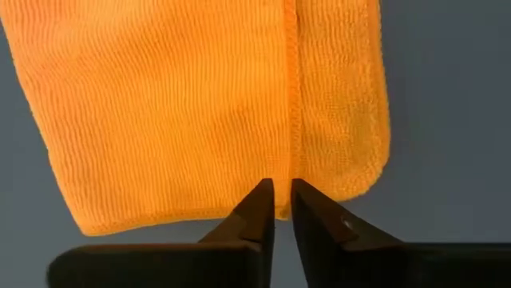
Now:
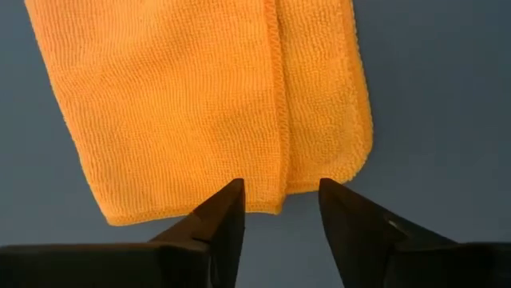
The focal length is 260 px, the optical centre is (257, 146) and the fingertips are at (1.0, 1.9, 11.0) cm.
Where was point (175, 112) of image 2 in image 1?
[170, 104]
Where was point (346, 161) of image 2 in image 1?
[359, 173]
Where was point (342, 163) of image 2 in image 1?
[356, 175]
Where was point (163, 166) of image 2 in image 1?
[153, 165]
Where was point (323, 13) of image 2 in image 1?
[347, 13]
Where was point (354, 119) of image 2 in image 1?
[371, 130]
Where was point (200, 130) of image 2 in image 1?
[198, 126]
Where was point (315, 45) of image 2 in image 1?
[335, 47]
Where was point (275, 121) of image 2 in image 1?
[286, 117]
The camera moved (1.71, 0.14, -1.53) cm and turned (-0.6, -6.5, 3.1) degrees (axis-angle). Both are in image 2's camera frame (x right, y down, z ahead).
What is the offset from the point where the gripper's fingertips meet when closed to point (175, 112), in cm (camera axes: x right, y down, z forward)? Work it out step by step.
Match in image 1: (170, 104)
Lens distortion: small
Without the rotation = (170, 104) rotated by (0.6, 6.5, -3.1) degrees = (199, 106)
Parallax in x = 199 − 175 = 24 px
Pixels from centre = 199 − 257 = -58 px
Depth = (focal length × move right − pixels from centre × move ahead) ÷ parallax = (260 × 1.71 − (-58) × (-1.53)) ÷ 24 = (444.6 − 88.74) ÷ 24 = 355.86 ÷ 24 = 14.8 cm
Right of the camera = (x − centre x) × depth ÷ focal length = (175 − 257) × 14.8 ÷ 260 = -4.7 cm
Down from the camera = (y − centre y) × depth ÷ focal length = (112 − 146) × 14.8 ÷ 260 = -1.9 cm
Offset = (right, down, depth) − fingertips = (-4.7, -1.9, 14.8) − (1.0, 1.9, 11.0) = (-5.7, -3.8, 3.8) cm
If I closed now, would that point be between the fingertips? no
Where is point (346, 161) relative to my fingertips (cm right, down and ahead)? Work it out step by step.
Match in image 1: (359, 173)
Lens distortion: small
Without the rotation = (359, 173) rotated by (0.6, 6.5, -3.1) degrees = (396, 165)
Parallax in x = 396 − 346 = 50 px
Pixels from centre = 396 − 257 = 139 px
Depth = (focal length × move right − pixels from centre × move ahead) ÷ parallax = (260 × 1.71 − 139 × (-1.53)) ÷ 50 = (444.6 − (-212.67)) ÷ 50 = 657.27 ÷ 50 = 13.1 cm
Right of the camera = (x − centre x) × depth ÷ focal length = (346 − 257) × 13.1 ÷ 260 = 4.5 cm
Down from the camera = (y − centre y) × depth ÷ focal length = (161 − 146) × 13.1 ÷ 260 = 0.8 cm
Offset = (right, down, depth) − fingertips = (4.5, 0.8, 13.1) − (1.0, 1.9, 11.0) = (3.5, -1.1, 2.1) cm
If I closed now, would that point be between the fingertips? no
